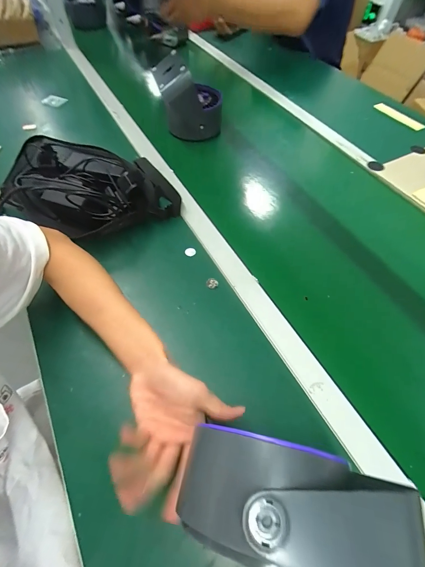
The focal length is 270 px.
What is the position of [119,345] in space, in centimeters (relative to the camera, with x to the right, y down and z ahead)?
(-11.0, 7.3, 31.8)

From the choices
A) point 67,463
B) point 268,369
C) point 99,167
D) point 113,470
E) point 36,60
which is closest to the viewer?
point 113,470

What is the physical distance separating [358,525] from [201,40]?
52.11 inches

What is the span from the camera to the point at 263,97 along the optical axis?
2.702ft

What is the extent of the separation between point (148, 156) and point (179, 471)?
1.976 feet

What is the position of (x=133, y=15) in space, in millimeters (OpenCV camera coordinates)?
(-303, -1024, 1023)

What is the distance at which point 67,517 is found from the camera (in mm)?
340

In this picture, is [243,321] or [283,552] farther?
[243,321]

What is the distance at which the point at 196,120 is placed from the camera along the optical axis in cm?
61.6

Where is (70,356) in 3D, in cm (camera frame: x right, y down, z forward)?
(-19.1, 9.9, 36.1)

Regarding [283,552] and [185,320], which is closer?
[283,552]

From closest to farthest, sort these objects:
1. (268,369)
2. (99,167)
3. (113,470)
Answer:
1. (113,470)
2. (268,369)
3. (99,167)

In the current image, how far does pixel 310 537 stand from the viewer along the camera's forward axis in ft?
0.544

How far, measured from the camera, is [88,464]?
1.010ft

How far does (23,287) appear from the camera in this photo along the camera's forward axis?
32.5cm

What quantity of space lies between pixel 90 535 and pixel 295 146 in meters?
0.958

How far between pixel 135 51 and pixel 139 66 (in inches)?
2.11

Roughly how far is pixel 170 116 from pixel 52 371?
2.060ft

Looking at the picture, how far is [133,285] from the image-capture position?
0.429 metres

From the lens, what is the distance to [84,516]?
0.282 m

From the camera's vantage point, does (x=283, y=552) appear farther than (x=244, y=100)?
No

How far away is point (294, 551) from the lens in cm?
16.2

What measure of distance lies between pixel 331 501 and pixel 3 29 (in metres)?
1.320
